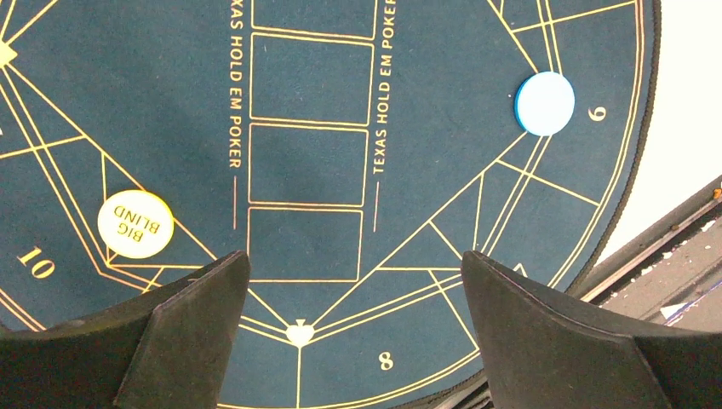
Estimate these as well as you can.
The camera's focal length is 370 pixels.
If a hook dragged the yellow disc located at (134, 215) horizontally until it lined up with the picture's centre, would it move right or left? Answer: right
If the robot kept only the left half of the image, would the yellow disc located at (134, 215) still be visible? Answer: yes
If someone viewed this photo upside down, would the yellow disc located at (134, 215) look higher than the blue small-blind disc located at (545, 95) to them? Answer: yes
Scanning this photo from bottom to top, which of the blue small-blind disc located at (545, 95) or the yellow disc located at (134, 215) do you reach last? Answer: the blue small-blind disc
